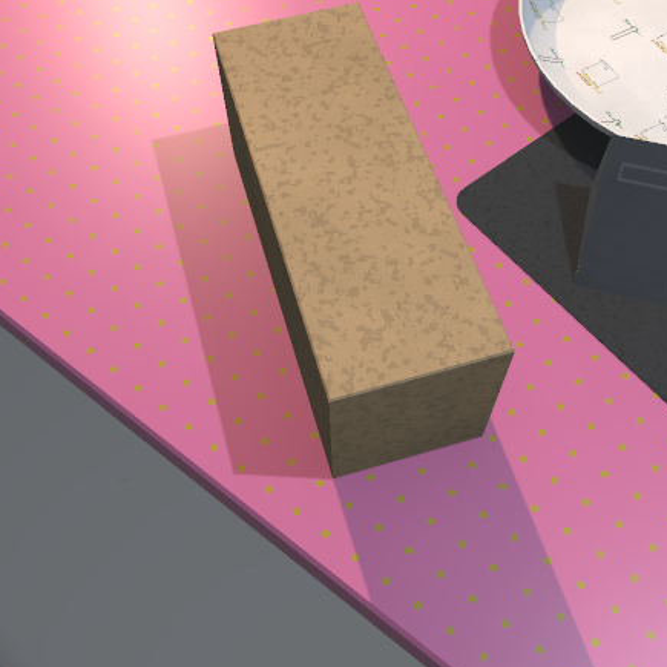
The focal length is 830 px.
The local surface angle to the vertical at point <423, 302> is 90 degrees.
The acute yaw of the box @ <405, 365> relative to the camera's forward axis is 15 degrees.
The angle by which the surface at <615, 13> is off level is 0 degrees.
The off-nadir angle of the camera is 29 degrees.
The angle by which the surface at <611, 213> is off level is 34 degrees.
